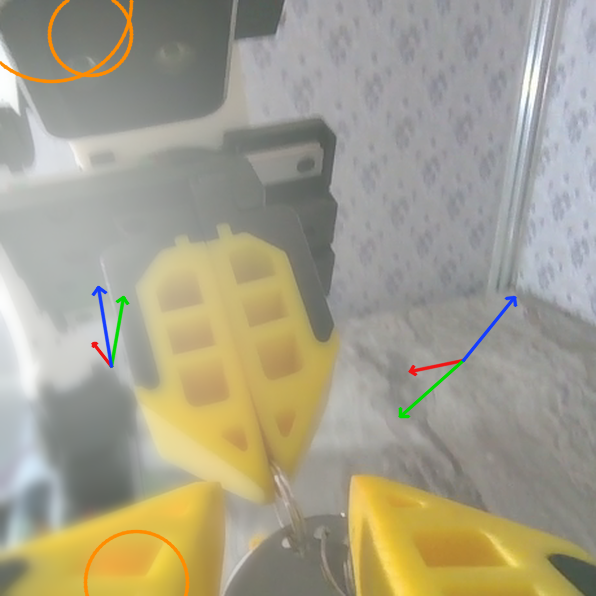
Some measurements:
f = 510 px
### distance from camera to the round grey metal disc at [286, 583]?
0.108 m

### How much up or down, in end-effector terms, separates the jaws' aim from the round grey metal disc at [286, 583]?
down 0.027 m

